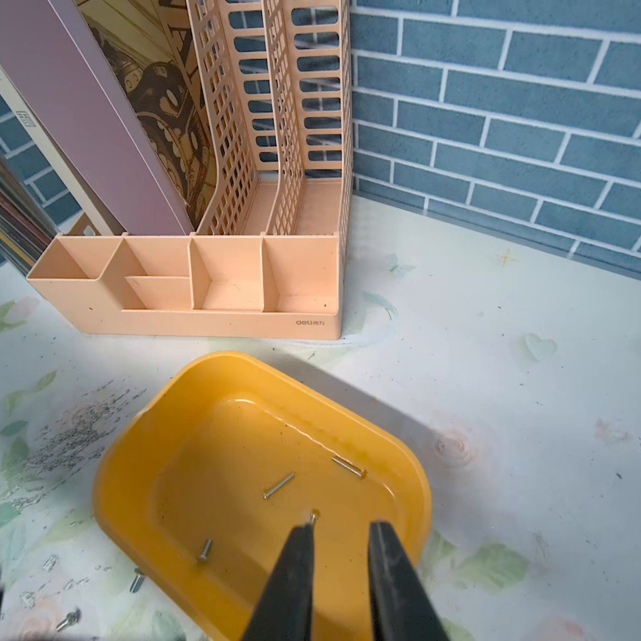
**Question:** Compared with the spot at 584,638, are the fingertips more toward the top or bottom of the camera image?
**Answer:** top

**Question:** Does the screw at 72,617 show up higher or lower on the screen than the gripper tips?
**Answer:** lower

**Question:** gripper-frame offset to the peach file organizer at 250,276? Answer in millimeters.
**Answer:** left: 104 mm; down: 54 mm; forward: 362 mm

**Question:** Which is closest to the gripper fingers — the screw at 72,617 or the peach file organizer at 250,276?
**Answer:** the screw

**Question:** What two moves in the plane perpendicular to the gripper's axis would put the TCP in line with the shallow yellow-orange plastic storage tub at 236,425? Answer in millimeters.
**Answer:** left: 101 mm; down: 161 mm

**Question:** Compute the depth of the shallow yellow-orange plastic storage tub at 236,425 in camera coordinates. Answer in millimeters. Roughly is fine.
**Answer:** 375 mm

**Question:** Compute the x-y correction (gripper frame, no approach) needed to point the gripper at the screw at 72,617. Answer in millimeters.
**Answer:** left: 208 mm; down: 229 mm

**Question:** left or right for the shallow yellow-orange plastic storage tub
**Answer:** left

